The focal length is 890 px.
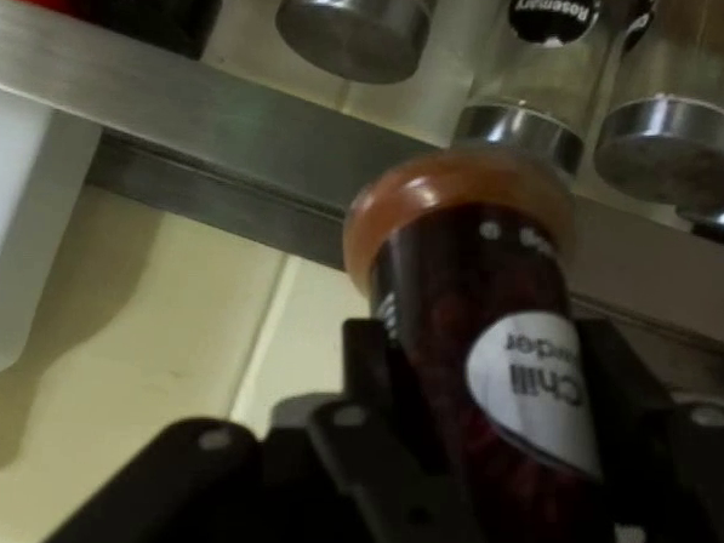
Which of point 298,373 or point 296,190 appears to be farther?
point 298,373

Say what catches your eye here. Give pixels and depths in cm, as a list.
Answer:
- steel top shelf (257,133): 23.4 cm
- dark red chili powder jar (528,377): 14.0 cm

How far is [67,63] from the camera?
0.750ft

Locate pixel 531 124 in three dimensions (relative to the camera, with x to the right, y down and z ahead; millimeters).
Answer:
(55, -48, 293)

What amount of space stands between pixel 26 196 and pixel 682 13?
207 mm

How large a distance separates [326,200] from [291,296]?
83mm

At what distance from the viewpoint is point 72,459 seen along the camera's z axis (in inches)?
11.49

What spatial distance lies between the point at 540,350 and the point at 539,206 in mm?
33

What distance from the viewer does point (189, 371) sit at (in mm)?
302

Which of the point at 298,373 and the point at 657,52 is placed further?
the point at 298,373

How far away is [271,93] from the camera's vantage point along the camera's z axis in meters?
0.23

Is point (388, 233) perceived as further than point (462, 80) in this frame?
No

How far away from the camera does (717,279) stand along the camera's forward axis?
246 mm

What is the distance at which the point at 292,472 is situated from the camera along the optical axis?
120mm

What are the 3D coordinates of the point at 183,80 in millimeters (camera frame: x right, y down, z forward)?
(-47, -50, 232)

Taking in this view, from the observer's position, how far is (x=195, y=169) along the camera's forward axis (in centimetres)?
31.0

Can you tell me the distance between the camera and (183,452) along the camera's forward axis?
114mm

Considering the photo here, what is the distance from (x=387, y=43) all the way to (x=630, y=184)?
9.6 centimetres
